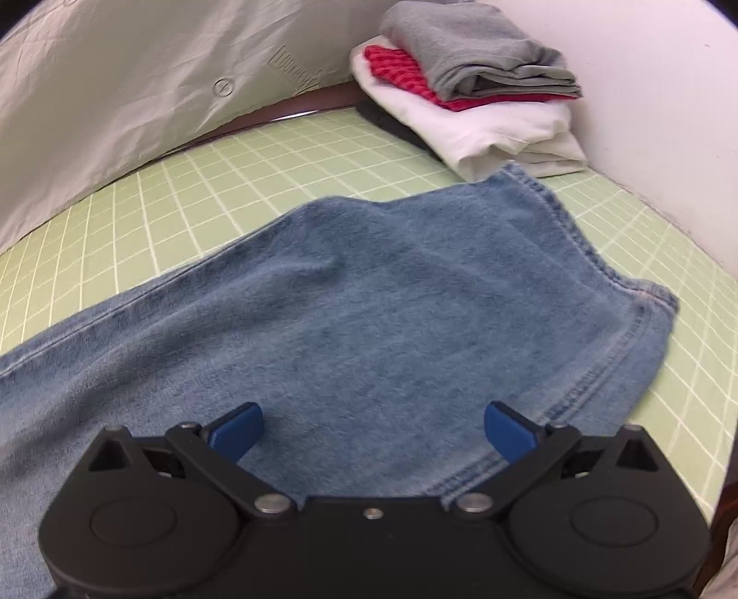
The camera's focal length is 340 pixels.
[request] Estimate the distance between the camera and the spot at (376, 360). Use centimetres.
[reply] Its depth is about 18.1 centimetres.
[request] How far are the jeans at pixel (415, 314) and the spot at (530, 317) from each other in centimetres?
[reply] 7.4 centimetres
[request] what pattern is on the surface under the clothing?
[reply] It has a grid of thin white lines on light green.
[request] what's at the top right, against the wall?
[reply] a stack of folded clothes or fabric
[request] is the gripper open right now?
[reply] yes, it's open
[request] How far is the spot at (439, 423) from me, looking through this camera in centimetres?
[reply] Maybe 16.1 centimetres.
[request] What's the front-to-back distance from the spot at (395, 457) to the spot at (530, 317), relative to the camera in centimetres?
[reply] Just about 5.4 centimetres.
